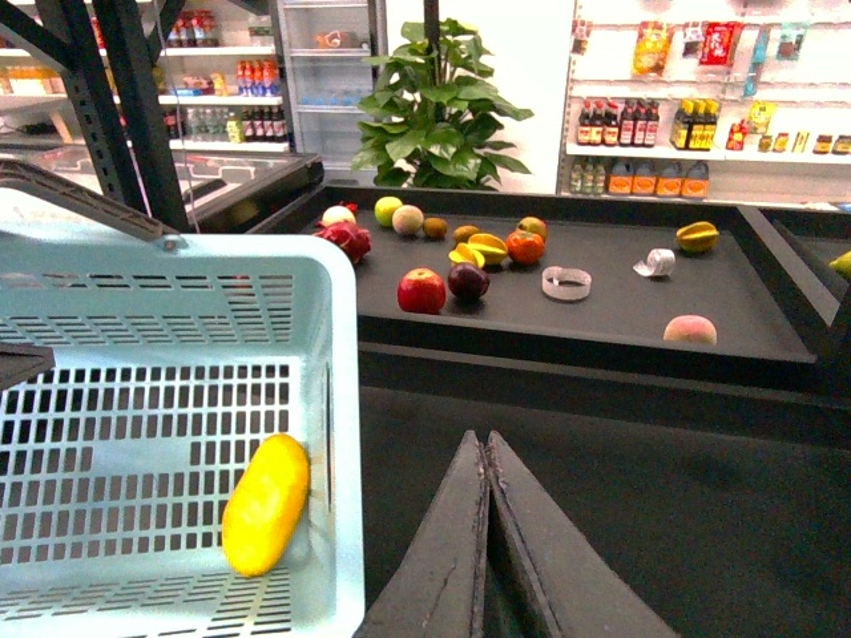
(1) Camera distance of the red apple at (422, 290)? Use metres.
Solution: 1.002 metres
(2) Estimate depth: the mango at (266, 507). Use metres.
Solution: 0.453 metres
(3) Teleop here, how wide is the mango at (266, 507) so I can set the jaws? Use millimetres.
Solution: 64 millimetres
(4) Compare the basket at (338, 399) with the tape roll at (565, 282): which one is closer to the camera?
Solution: the basket
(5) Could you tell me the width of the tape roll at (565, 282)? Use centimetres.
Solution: 10.0 centimetres
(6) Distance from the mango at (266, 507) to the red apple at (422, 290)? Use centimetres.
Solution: 60.6 centimetres
